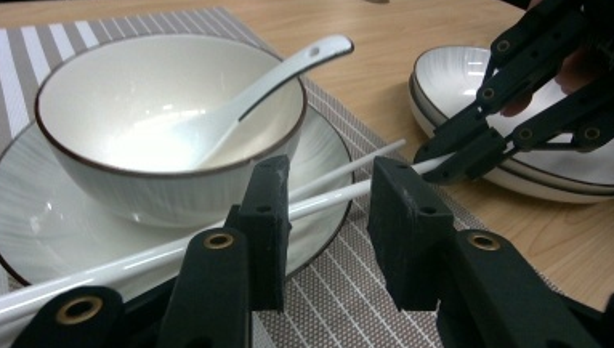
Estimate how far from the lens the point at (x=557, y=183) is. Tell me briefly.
Estimated at 20.7cm.
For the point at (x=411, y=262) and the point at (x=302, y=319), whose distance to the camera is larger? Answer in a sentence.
My answer is the point at (x=302, y=319).
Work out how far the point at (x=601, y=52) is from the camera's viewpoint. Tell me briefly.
16.6cm or so.
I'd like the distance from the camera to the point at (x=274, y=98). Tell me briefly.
Roughly 19.0cm from the viewpoint.
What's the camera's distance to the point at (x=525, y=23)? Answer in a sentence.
The point at (x=525, y=23) sits about 15.6cm away.
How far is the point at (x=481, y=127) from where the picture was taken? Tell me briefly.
Roughly 16.4cm from the viewpoint.
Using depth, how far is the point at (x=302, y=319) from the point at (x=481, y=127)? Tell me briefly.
Somewhere around 12.3cm.
